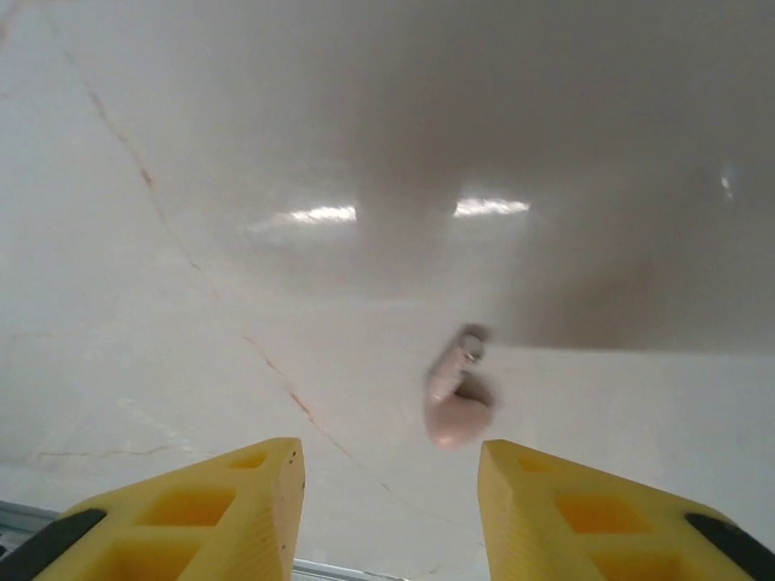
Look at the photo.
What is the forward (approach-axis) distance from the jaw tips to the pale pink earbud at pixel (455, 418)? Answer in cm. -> 2.6 cm
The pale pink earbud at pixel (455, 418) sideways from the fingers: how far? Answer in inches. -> right by 0.7 in
